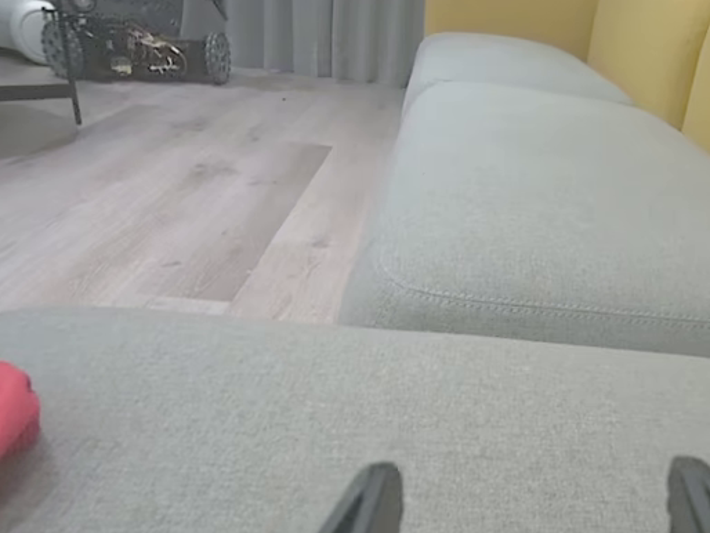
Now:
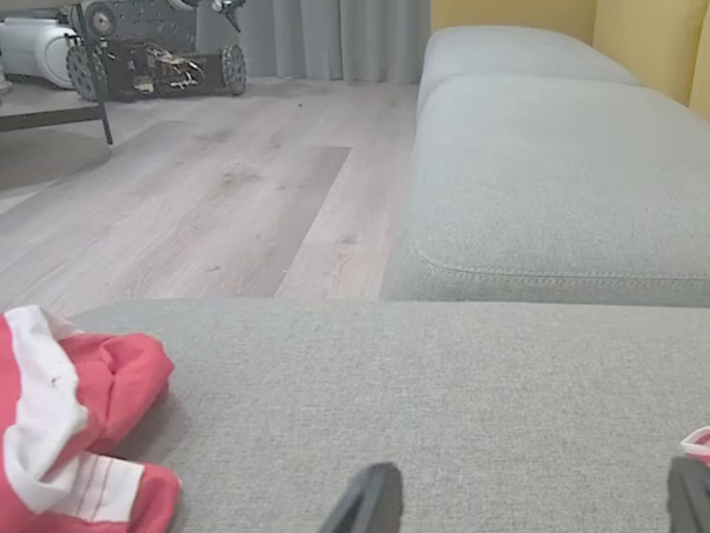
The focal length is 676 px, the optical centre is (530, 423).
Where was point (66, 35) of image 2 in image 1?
[44, 8]
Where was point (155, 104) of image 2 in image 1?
[131, 86]
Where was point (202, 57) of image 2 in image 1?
[185, 42]
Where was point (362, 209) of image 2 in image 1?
[338, 211]
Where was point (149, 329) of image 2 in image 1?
[35, 350]
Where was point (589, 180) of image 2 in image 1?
[575, 202]
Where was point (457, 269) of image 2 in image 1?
[424, 292]
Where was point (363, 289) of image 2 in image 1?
[331, 296]
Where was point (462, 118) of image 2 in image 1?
[445, 125]
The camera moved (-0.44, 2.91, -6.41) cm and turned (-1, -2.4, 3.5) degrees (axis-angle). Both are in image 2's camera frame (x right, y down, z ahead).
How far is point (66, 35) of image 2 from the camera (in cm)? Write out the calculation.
In image 1: (44, 8)
Lens distortion: too large to triangulate
Estimated depth ≈ 264.0 cm
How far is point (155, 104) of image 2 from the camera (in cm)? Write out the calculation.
In image 1: (131, 86)
Lens distortion: too large to triangulate
Estimated depth ≈ 268.4 cm
